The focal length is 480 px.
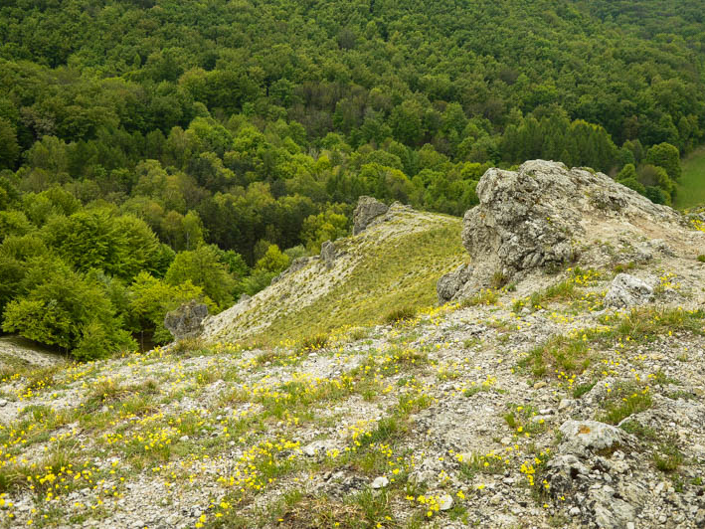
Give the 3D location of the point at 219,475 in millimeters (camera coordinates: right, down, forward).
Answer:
(-3131, 4981, 11499)

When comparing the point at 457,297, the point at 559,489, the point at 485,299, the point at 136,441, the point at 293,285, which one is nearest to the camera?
the point at 559,489

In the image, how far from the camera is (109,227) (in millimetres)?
79101

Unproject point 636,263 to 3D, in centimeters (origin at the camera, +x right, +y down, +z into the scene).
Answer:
(1257, -6, 2099)

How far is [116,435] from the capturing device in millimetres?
13500

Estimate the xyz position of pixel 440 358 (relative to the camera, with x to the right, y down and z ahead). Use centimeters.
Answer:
(311, 334, 1707)

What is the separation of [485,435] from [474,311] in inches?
375

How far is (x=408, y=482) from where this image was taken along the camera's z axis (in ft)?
34.3

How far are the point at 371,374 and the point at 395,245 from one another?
46.6m

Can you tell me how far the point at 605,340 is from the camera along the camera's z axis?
15768 millimetres

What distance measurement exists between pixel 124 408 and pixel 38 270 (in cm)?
4775

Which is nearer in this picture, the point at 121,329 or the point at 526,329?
the point at 526,329

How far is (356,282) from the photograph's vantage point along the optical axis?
54.6m

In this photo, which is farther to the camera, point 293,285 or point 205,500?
point 293,285

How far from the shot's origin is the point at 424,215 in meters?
72.5

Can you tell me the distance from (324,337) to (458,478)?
10917 mm

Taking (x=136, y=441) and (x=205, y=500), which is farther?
(x=136, y=441)

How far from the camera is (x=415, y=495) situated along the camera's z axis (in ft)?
33.5

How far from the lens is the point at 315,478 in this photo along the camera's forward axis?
1109 cm

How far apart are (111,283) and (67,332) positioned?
18.4m

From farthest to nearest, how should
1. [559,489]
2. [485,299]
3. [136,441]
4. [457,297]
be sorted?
[457,297]
[485,299]
[136,441]
[559,489]

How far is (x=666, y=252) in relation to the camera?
2157 centimetres

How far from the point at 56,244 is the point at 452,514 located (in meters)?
78.7
